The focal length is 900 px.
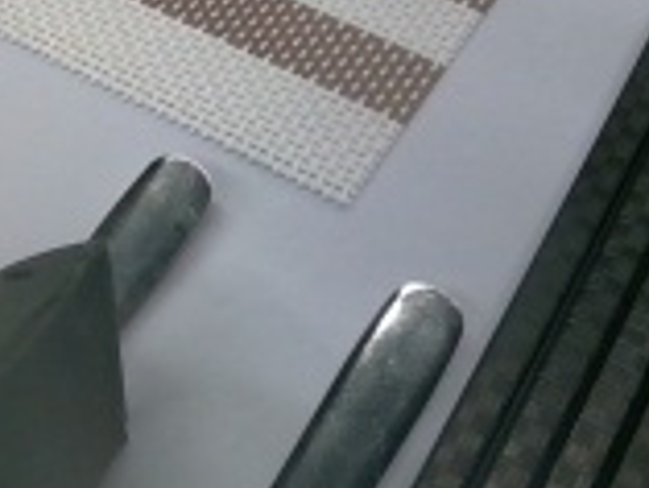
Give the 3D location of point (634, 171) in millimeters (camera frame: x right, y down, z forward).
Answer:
(39, -9, 109)

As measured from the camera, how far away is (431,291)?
106 mm

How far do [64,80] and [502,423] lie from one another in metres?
0.08

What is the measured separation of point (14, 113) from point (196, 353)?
1.80 inches

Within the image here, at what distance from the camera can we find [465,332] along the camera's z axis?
107 millimetres

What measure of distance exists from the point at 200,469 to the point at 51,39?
0.07m

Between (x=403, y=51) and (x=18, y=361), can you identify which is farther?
(x=403, y=51)

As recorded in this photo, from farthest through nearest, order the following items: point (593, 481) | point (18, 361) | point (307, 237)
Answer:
point (307, 237) > point (593, 481) > point (18, 361)

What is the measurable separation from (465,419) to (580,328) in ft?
0.06

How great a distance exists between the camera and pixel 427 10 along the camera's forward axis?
0.13 meters

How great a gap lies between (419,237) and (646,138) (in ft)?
0.10

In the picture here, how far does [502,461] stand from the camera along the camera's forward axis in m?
0.09

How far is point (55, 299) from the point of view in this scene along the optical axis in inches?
3.02

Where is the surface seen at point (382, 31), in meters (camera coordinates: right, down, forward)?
(0.009, -0.031, 0.129)

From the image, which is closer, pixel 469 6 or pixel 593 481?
pixel 593 481

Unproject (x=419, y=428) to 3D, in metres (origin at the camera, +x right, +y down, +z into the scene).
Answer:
(0.011, 0.021, 0.102)

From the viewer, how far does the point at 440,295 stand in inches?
4.17

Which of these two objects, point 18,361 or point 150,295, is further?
point 150,295

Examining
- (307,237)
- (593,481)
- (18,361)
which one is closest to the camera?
(18,361)

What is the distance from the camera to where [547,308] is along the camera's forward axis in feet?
0.33

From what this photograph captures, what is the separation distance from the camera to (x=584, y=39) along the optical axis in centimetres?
12.5

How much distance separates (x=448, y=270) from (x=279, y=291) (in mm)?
21

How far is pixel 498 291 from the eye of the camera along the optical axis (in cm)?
10.9
